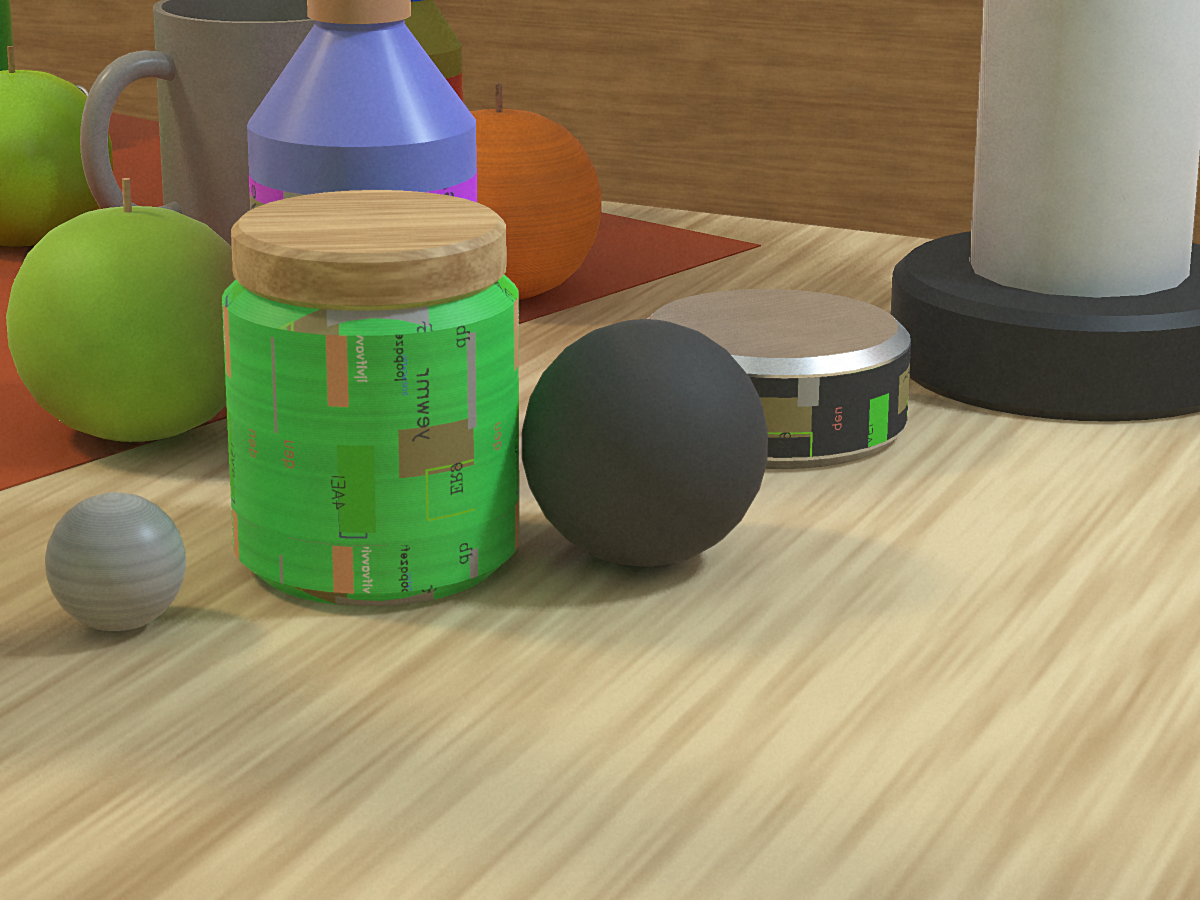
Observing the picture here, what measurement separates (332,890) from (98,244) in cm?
29.4

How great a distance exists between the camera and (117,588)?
2.084ft

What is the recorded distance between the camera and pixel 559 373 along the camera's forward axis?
0.677 m

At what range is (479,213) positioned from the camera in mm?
678

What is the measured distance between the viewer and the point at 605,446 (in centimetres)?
66.1

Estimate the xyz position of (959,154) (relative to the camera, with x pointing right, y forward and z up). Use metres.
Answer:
(0.523, 3.727, 0.430)

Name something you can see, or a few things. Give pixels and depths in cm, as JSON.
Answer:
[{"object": "ball", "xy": [115, 561], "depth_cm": 63.4}]

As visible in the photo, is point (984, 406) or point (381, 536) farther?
point (984, 406)

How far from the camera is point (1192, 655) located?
0.643 metres

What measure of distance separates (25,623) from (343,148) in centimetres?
16.4

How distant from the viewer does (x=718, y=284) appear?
3.186ft

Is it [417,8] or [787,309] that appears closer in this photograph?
[787,309]

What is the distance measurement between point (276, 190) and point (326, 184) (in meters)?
0.018

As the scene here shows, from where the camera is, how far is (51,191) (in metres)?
0.985

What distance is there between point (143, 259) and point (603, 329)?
0.512 feet

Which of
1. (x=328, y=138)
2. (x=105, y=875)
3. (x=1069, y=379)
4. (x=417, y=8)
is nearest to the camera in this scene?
(x=105, y=875)

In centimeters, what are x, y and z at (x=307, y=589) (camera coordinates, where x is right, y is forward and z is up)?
(-7.6, 66.6, -3.6)

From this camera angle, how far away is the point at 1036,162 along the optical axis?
0.821m
